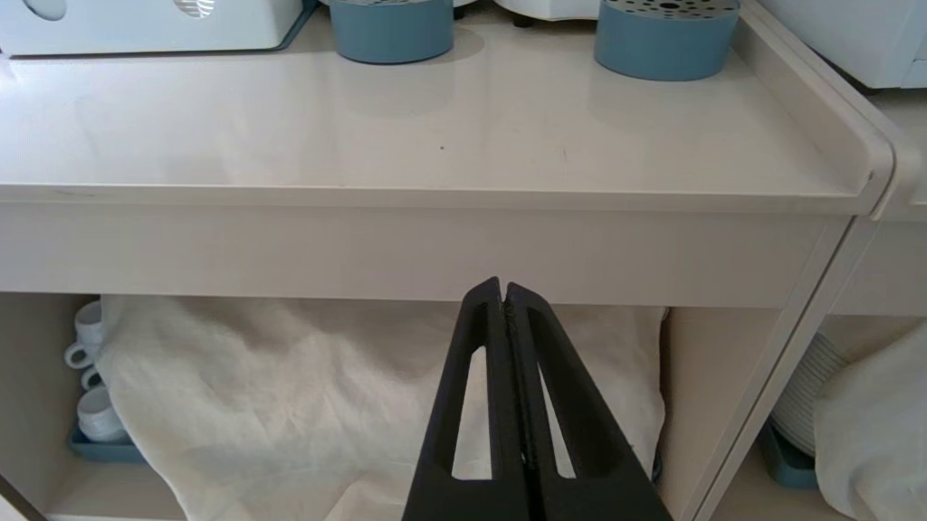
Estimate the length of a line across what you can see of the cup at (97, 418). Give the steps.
Actual span ≈ 7.4 cm
Edges: (86, 392), (108, 442)
Span in the image = √((108 - 86)² + (442 - 392)²) = 55 px
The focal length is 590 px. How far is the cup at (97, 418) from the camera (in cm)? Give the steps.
Distance = focal length × actual span / span in the image = 590 × 7.4 / 55 = 79.4 cm
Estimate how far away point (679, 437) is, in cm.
68.5
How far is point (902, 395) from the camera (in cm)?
63.0
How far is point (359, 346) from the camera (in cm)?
68.0
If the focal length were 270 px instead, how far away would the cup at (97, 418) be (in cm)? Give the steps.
Distance = focal length × actual span / span in the image = 270 × 7.4 / 55 = 36.3 cm
